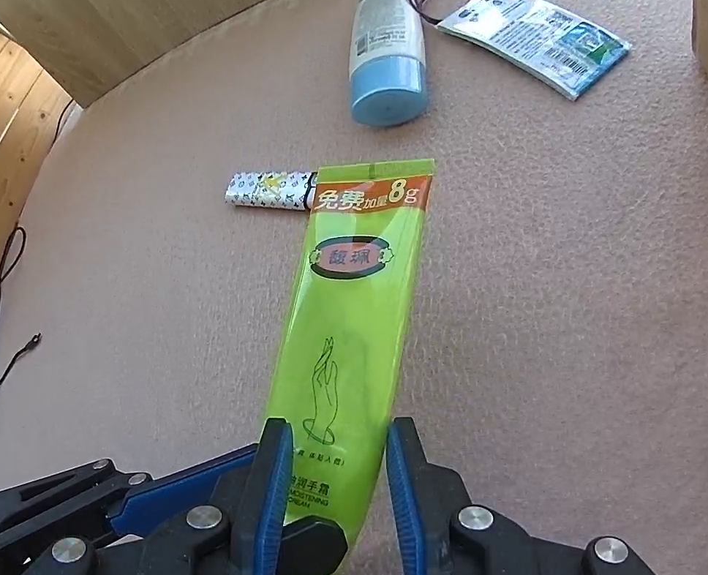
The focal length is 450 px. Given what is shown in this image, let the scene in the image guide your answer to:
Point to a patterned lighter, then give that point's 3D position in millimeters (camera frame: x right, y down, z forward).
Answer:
(269, 190), at (-48, -56, 254)

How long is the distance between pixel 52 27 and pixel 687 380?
732 mm

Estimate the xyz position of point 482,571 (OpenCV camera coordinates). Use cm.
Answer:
(2.2, 4.7, 6.2)

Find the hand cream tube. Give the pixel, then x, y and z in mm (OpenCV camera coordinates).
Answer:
[355,306], at (0, 5, 117)

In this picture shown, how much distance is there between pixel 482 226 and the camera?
0.636 ft

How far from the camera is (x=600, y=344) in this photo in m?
0.15

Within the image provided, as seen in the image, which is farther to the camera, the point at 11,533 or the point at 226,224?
the point at 226,224

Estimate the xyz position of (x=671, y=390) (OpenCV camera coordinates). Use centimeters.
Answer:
(11.6, 3.5, 13.2)

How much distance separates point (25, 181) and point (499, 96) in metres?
0.69

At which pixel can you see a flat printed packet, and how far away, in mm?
[542,35], 209 mm

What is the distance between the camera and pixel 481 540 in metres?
0.07

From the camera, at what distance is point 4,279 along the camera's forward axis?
49.3 cm

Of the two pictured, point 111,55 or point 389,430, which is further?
point 111,55

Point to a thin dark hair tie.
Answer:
(436, 0)

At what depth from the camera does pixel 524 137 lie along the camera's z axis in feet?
0.66

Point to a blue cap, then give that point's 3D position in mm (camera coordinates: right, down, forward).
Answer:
(389, 93), at (19, -101, 218)

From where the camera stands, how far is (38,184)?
0.56 metres

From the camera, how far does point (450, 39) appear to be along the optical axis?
0.818 feet

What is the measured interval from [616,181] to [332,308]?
0.14 m

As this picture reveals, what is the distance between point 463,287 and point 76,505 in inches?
6.53

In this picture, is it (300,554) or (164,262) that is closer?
(300,554)

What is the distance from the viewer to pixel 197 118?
0.36m
